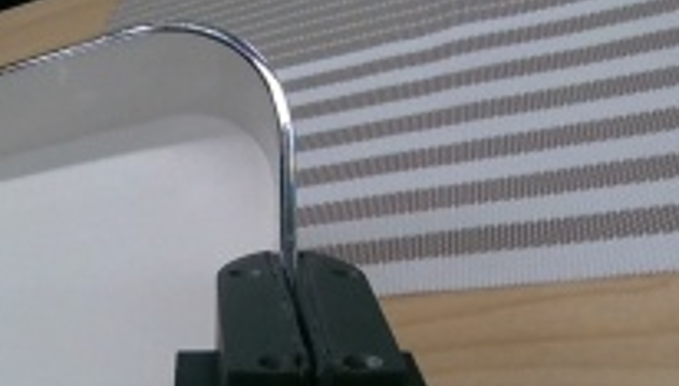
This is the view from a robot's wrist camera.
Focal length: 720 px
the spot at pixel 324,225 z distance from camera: 27 centimetres
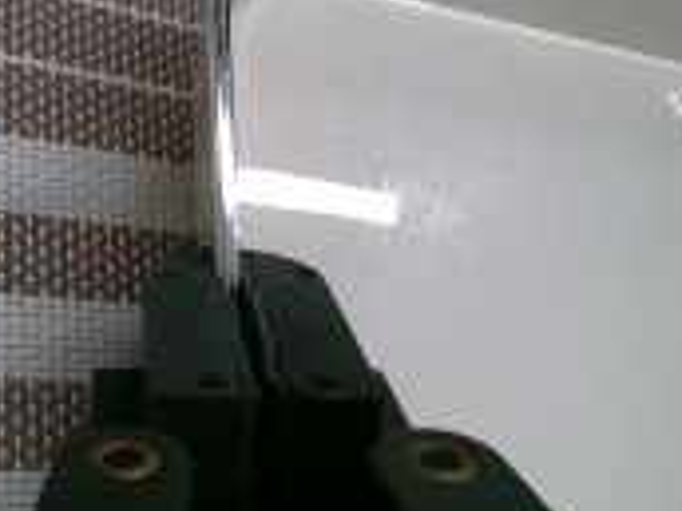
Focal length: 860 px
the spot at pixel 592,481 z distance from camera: 17 centimetres
